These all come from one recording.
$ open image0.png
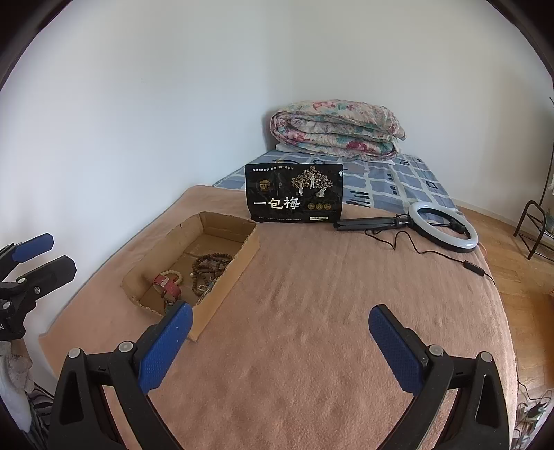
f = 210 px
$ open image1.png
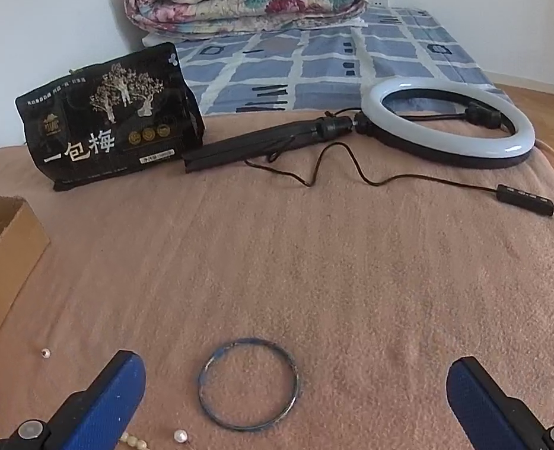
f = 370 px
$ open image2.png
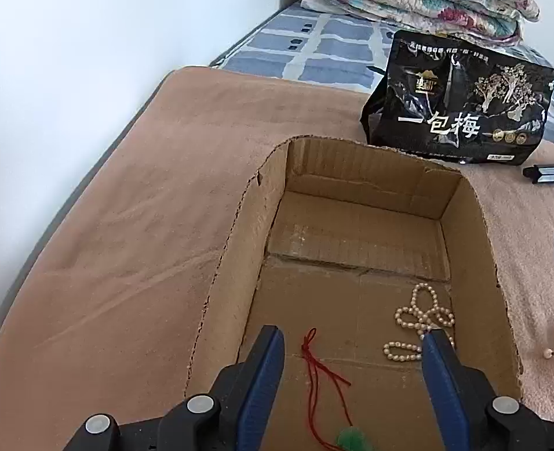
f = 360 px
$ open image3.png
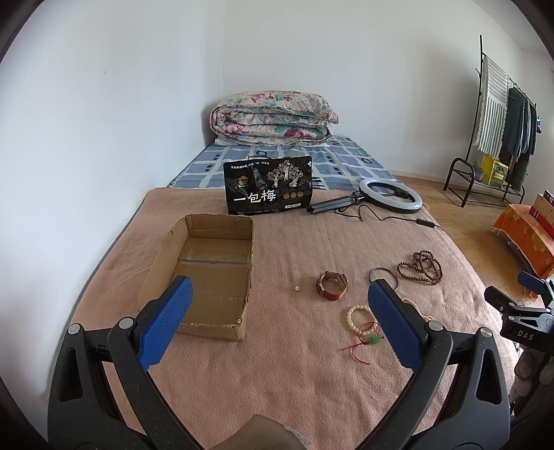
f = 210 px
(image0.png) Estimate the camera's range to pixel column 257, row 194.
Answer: I'd estimate 20.2 inches.
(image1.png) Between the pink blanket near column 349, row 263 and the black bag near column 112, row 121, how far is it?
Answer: approx 13.1 inches
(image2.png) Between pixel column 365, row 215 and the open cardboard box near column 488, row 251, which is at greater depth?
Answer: Pixel column 365, row 215 is further.
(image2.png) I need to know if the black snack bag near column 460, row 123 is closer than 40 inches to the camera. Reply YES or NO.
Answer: YES
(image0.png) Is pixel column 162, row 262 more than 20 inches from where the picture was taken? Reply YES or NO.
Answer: NO
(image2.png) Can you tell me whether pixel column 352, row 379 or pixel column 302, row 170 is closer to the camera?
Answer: Closer: pixel column 352, row 379
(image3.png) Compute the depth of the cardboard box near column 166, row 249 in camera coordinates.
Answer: 14.9 inches from the camera.
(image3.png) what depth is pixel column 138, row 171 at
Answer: I'd say 22.1 inches.
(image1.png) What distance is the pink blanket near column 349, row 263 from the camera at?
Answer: It's about 11.8 inches away.
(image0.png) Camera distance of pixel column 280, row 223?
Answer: Estimated at 21.3 inches.
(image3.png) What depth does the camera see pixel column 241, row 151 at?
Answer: 43.4 inches.
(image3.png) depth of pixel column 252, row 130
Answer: It's 45.0 inches away.
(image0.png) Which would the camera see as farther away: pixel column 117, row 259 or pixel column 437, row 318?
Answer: Probably pixel column 117, row 259.
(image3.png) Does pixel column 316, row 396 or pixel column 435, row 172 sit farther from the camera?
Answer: It's pixel column 435, row 172.
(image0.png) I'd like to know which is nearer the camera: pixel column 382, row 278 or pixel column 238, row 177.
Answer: Pixel column 382, row 278 is closest.
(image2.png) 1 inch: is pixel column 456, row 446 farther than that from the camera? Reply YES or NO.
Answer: YES
